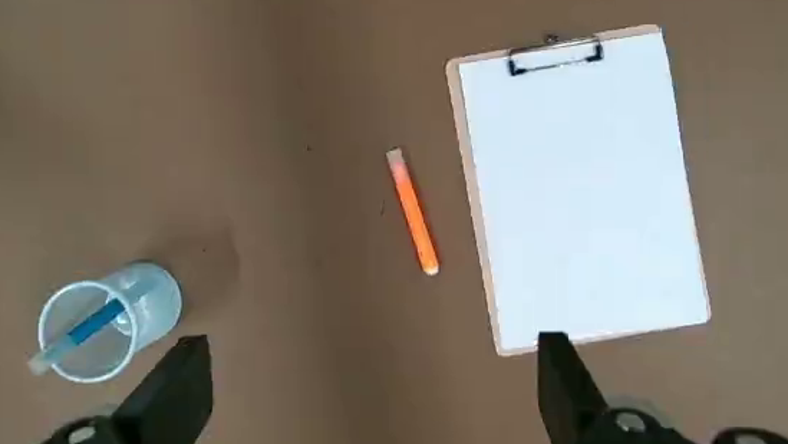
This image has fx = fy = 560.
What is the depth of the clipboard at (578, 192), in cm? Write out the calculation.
Actual size ≈ 30.6 cm
Endpoints: (554, 44), (603, 339)
Apparent size = sqrt((603 - 554)^2 + (339 - 44)^2) = 299 px
Depth = focal length * actual size / apparent size = 560 * 30.6 / 299 = 57.3 cm
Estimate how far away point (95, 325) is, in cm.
50.0
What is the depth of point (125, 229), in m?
0.584
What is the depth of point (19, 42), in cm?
59.2
